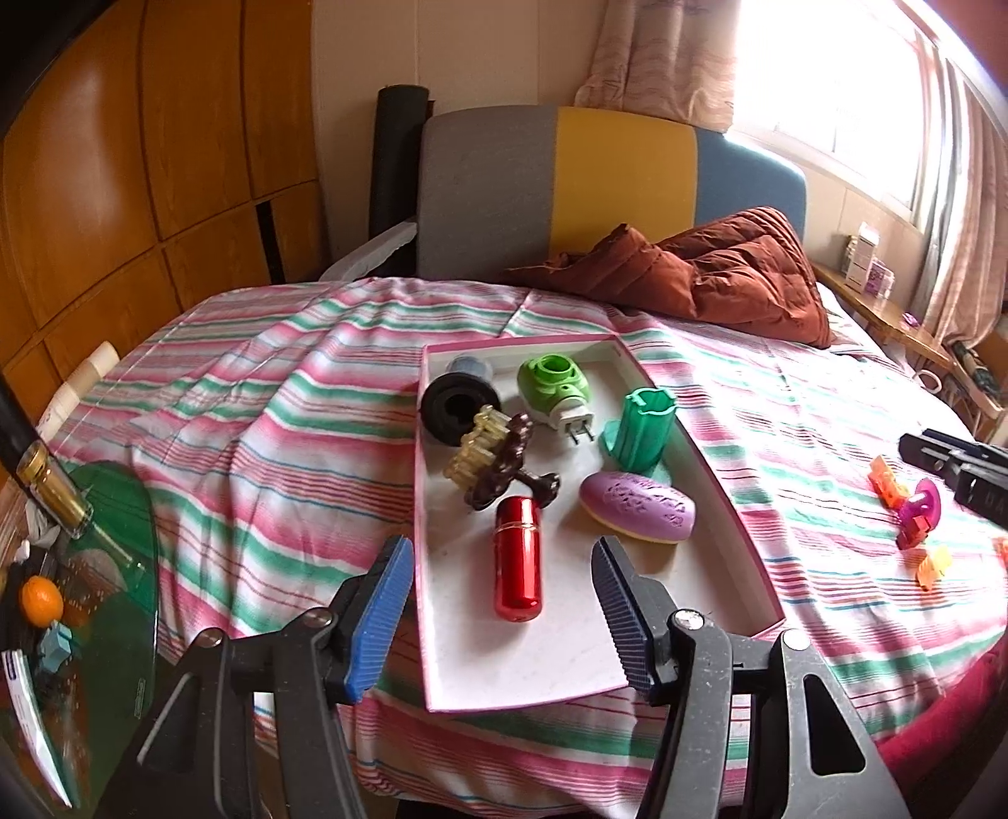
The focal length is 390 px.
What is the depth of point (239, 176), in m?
0.73
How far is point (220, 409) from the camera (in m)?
0.34
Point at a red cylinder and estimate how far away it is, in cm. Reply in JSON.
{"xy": [516, 533], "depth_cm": 20.7}
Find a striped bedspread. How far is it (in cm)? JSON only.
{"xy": [264, 419], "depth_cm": 30.5}
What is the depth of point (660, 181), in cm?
77.4
